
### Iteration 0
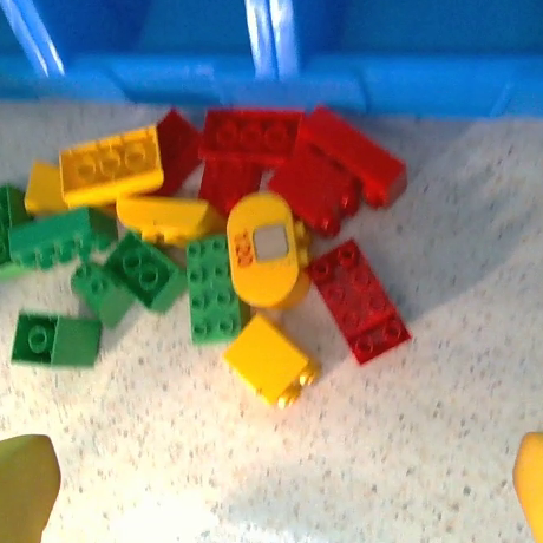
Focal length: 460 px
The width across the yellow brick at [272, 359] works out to 4.4 centimetres.

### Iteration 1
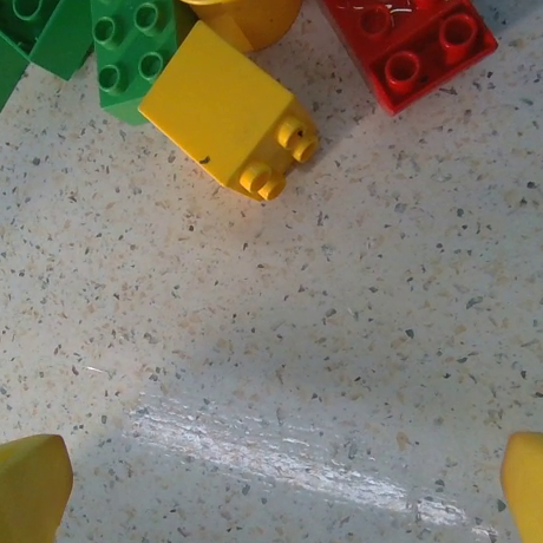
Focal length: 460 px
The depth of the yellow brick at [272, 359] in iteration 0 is 24.3 centimetres.
